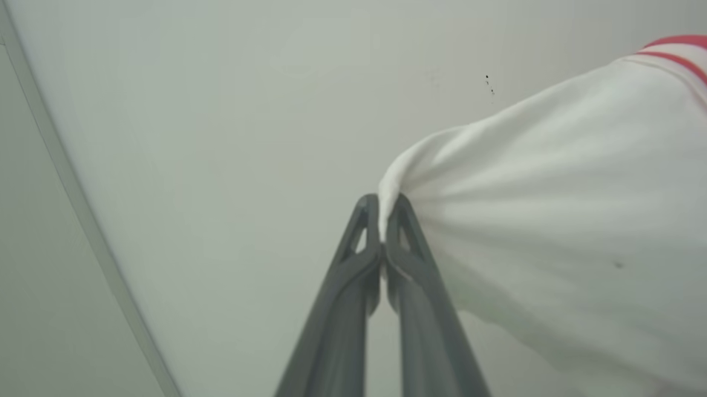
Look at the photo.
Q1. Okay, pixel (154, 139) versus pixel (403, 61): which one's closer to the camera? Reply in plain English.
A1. The nearer one is pixel (403, 61).

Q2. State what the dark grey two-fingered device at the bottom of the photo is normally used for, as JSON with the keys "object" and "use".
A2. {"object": "gripper", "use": "grasping and holding objects"}

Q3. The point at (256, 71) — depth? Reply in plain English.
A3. Approximately 635 mm.

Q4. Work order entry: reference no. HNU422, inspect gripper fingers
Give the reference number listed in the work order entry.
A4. HNU422

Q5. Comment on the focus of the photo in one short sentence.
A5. The photo looks soft and slightly blurry.

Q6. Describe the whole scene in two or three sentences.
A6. A dark grey two-fingered gripper pinches the edge of a white cloth with red stripes at its upper right. The cloth spreads out to the right of the gripper. Behind it is a plain, pale surface with a few small dark marks and a straight diagonal edge on the left.

